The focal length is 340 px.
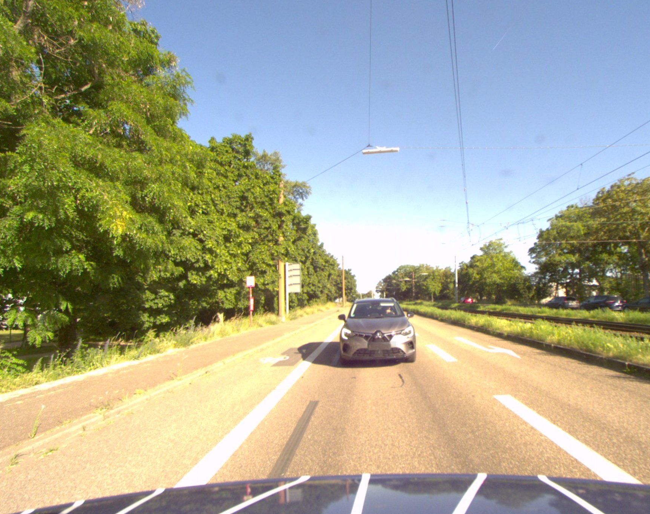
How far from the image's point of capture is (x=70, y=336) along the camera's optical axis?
12543mm

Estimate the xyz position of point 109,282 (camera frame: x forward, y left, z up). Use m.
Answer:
(9.61, 5.46, -0.73)

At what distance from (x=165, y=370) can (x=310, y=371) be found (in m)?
3.66

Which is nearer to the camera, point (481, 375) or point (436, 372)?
point (481, 375)

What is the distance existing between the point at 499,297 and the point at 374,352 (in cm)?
6589

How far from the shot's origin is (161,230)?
8554 mm

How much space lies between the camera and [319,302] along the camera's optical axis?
63.1 m

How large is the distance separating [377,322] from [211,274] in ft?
22.4

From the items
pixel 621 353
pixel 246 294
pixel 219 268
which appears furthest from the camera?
pixel 246 294

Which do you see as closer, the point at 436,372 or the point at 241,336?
the point at 436,372

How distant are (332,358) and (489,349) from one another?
4890mm

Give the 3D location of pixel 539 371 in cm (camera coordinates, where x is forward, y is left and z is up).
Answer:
(658, -462, -243)

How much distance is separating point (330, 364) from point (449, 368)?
3.07 meters

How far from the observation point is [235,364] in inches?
377

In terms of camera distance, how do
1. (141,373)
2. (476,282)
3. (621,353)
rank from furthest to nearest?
1. (476,282)
2. (141,373)
3. (621,353)

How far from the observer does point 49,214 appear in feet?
21.0

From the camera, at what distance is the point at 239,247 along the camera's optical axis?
14527 millimetres

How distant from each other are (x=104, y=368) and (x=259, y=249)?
17700 millimetres

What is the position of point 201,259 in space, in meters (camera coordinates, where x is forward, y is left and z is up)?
(12.14, 4.01, -0.16)

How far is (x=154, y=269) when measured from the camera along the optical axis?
30.5 feet

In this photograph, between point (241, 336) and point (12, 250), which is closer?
point (12, 250)

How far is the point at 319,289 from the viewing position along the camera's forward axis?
46.4 meters

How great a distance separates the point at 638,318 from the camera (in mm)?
14679
